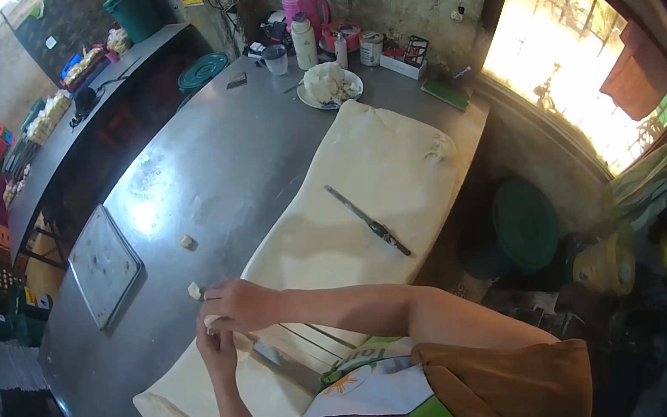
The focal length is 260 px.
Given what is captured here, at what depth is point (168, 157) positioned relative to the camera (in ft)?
2.916

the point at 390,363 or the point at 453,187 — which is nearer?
the point at 390,363

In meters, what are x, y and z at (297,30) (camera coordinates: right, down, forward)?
(-0.127, -0.700, 0.842)

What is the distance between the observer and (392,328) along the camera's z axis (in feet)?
1.168

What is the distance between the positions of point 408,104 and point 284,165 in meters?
0.536

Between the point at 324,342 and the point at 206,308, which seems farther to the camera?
the point at 324,342

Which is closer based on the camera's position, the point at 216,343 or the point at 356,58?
the point at 216,343

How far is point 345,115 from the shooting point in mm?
845

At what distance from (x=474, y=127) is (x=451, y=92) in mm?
170

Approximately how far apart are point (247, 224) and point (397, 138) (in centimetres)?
53.8

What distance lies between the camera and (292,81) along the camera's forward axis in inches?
39.46

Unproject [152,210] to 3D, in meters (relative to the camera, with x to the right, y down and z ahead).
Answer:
(-0.655, 0.001, 0.787)

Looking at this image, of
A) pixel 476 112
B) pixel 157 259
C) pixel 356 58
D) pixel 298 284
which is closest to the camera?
pixel 298 284

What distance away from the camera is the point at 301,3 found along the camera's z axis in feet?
2.587

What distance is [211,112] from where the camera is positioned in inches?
38.46

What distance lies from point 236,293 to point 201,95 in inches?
40.46

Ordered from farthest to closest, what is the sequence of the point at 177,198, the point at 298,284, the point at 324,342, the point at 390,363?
the point at 177,198, the point at 298,284, the point at 324,342, the point at 390,363

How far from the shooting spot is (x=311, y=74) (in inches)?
34.55

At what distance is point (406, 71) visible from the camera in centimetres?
93.8

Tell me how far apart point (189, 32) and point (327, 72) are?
1562 millimetres

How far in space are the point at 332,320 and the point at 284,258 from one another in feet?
1.035

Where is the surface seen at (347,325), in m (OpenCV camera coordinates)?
(0.022, 0.175, 0.367)

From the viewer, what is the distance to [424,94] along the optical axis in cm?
92.8
